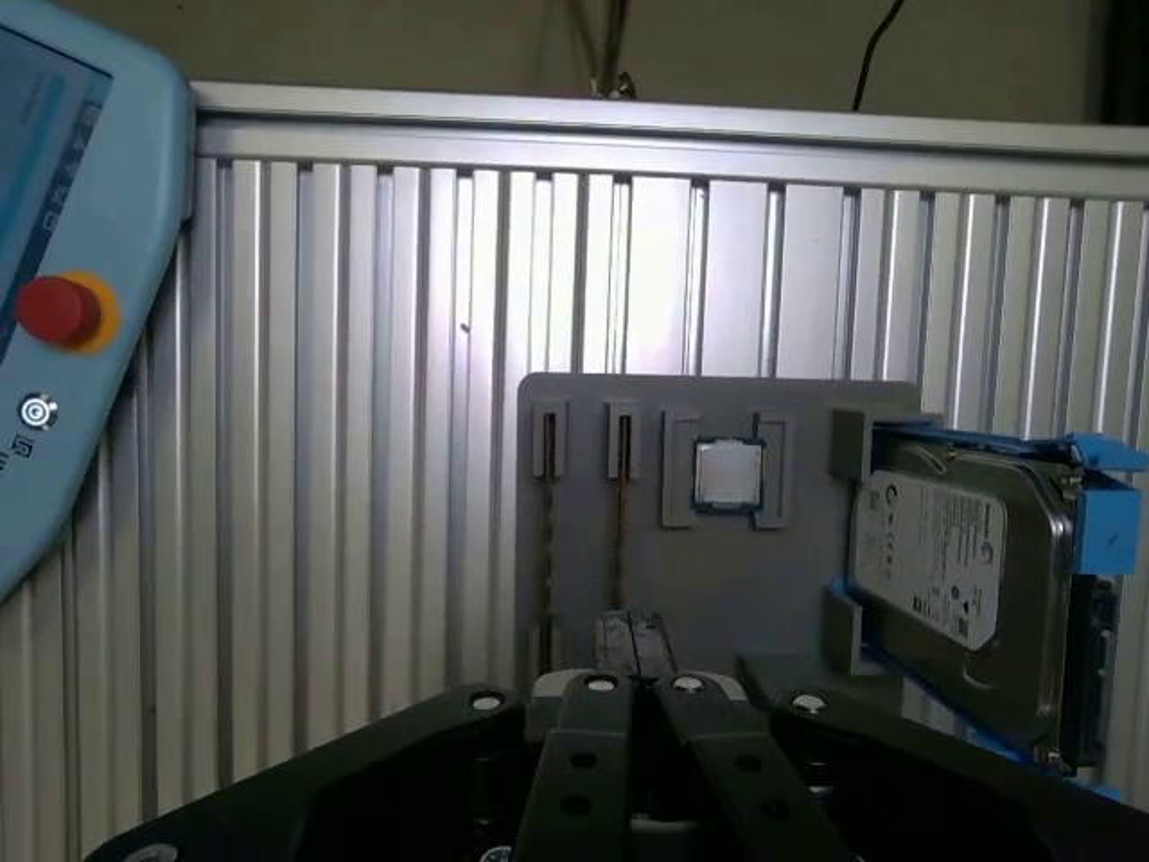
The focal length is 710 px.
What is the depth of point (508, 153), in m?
0.354
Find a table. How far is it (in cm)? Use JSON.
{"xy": [358, 449], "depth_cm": 36.5}
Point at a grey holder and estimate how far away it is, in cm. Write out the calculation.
Pixel: (719, 404)
Edge pixels: (520, 520), (848, 527)
Size in pixels = √((848 - 520)² + (527 - 520)²) = 328 px
Actual size ≈ 16.9 cm
Depth = focal length × actual size / size in pixels = 710 × 16.9 / 328 = 36.6 cm
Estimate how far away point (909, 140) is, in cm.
35.8
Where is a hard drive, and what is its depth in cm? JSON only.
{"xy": [950, 564], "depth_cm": 27.6}
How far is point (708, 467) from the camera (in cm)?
35.1
